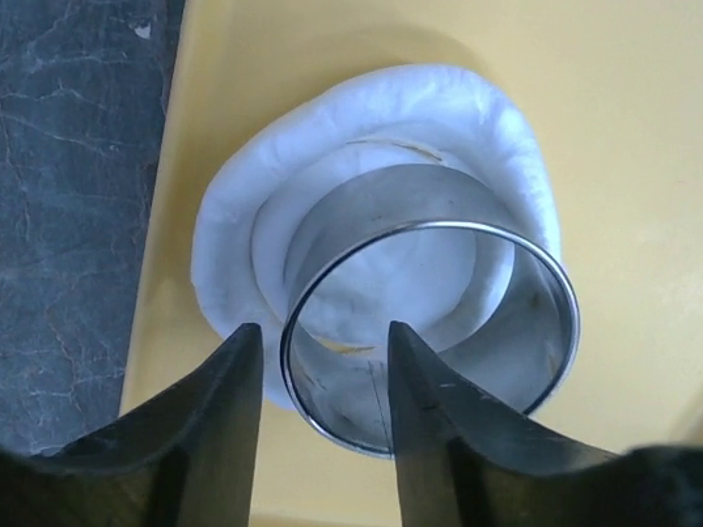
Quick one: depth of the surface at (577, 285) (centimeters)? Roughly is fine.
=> ~19 cm
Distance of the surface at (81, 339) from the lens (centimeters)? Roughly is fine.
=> ~17 cm
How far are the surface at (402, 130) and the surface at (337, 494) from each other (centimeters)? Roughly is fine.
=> ~15 cm
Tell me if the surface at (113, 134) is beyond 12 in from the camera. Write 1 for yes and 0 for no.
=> 0
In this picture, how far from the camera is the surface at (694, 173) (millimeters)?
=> ~173 mm
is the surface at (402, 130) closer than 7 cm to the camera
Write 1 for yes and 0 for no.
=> 0
